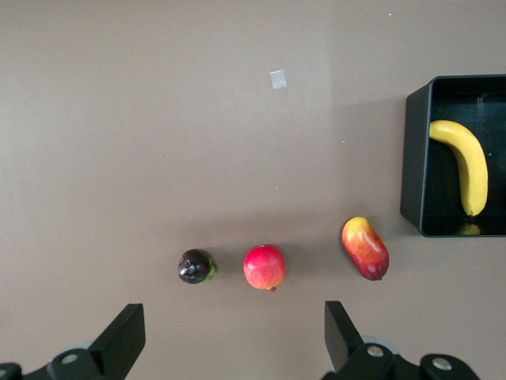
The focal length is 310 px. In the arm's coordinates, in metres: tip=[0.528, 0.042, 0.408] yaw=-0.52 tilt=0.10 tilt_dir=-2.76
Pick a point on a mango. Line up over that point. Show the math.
Mango: at (364, 248)
Going straight down, the gripper lands at: (264, 189)
Offset right in the picture ≈ 0.175 m
Offset up in the picture ≈ -0.099 m
Picture right, in the arm's axes = (cos(yaw), sin(yaw)) = (cos(-0.52), sin(-0.52)) = (0.868, -0.497)
Picture up, in the arm's axes = (-sin(yaw), cos(yaw)) = (0.497, 0.868)
Move = offset right · picture right + offset up · picture up = 0.175 · (0.868, -0.497) + (-0.099) · (0.497, 0.868) = (0.103, -0.173) m
Goal = tip + move = (0.528, 0.042) + (0.103, -0.173) = (0.631, -0.131) m
Distance to move = √(0.103² + (-0.173)²) = 0.201 m
Lined up before the move (within 0.02 m)? 0.201 ≥ 0.02, so no
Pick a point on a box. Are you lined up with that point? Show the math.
Box: at (415, 158)
Going straight down, the gripper lands at: (264, 189)
Offset right in the picture ≈ 0.248 m
Offset up in the picture ≈ 0.056 m
Picture right, in the arm's axes = (cos(yaw), sin(yaw)) = (cos(-0.52), sin(-0.52)) = (0.868, -0.497)
Picture up, in the arm's axes = (-sin(yaw), cos(yaw)) = (0.497, 0.868)
Move = offset right · picture right + offset up · picture up = 0.248 · (0.868, -0.497) + 0.056 · (0.497, 0.868) = (0.243, -0.075) m
Goal = tip + move = (0.528, 0.042) + (0.243, -0.075) = (0.771, -0.033) m
Distance to move = √(0.243² + (-0.075)²) = 0.254 m
Lined up (within 0.02 m)? 0.254 ≥ 0.02, so no
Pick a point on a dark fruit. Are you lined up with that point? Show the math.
Dark fruit: at (195, 265)
Going straight down, the gripper lands at: (264, 189)
Offset right in the picture ≈ -0.124 m
Offset up in the picture ≈ -0.129 m
Picture right, in the arm's axes = (cos(yaw), sin(yaw)) = (cos(-0.52), sin(-0.52)) = (0.868, -0.497)
Picture up, in the arm's axes = (-sin(yaw), cos(yaw)) = (0.497, 0.868)
Move = offset right · picture right + offset up · picture up = -0.124 · (0.868, -0.497) + (-0.129) · (0.497, 0.868) = (-0.172, -0.050) m
Goal = tip + move = (0.528, 0.042) + (-0.172, -0.050) = (0.356, -0.008) m
Distance to move = √((-0.172)² + (-0.050)²) = 0.179 m
Lined up (within 0.02 m)? 0.179 ≥ 0.02, so no
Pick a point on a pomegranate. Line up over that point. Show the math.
Pomegranate: at (264, 267)
Going straight down, the gripper lands at: (264, 189)
Offset right in the picture ≈ 0.000 m
Offset up in the picture ≈ -0.127 m
Picture right, in the arm's axes = (cos(yaw), sin(yaw)) = (cos(-0.52), sin(-0.52)) = (0.868, -0.497)
Picture up, in the arm's axes = (-sin(yaw), cos(yaw)) = (0.497, 0.868)
Move = offset right · picture right + offset up · picture up = 0.000 · (0.868, -0.497) + (-0.127) · (0.497, 0.868) = (-0.063, -0.110) m
Goal = tip + move = (0.528, 0.042) + (-0.063, -0.110) = (0.465, -0.068) m
Distance to move = √((-0.063)² + (-0.110)²) = 0.127 m
Lined up before the move (within 0.02 m)? 0.127 ≥ 0.02, so no
